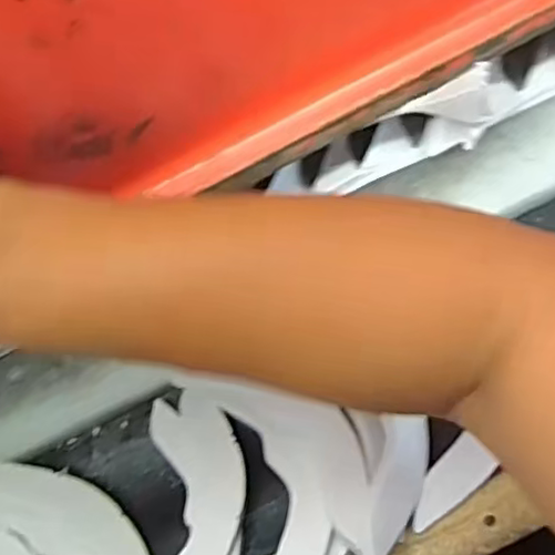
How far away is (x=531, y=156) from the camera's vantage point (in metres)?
0.50

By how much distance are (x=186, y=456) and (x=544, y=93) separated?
0.35 meters

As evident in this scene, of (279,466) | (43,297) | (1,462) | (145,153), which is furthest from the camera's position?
(1,462)

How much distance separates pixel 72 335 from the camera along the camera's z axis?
26.5 cm

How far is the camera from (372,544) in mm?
400

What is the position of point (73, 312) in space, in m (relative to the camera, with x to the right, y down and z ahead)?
(-0.073, 0.013, 0.261)

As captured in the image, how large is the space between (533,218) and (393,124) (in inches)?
4.95

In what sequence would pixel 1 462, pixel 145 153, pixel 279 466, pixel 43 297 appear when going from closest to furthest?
pixel 43 297 → pixel 145 153 → pixel 279 466 → pixel 1 462

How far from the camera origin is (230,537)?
465 mm

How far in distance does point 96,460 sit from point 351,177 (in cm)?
27.8

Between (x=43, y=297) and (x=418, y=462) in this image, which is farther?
(x=418, y=462)

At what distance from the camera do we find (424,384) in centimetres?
26.7

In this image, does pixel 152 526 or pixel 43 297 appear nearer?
pixel 43 297

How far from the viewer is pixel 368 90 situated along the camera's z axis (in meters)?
0.43

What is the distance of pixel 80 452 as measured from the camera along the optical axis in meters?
0.54

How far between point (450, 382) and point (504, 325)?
0.04 metres

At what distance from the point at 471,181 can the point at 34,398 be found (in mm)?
347

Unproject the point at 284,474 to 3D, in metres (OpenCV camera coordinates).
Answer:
(0.004, 0.128, 0.456)

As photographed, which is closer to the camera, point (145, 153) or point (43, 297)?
point (43, 297)

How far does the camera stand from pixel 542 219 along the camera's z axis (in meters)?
0.52

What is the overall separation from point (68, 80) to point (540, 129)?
32.1 cm

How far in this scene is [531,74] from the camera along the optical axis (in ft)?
1.62

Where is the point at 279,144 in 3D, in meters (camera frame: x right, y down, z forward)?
(0.002, -0.079, 0.432)
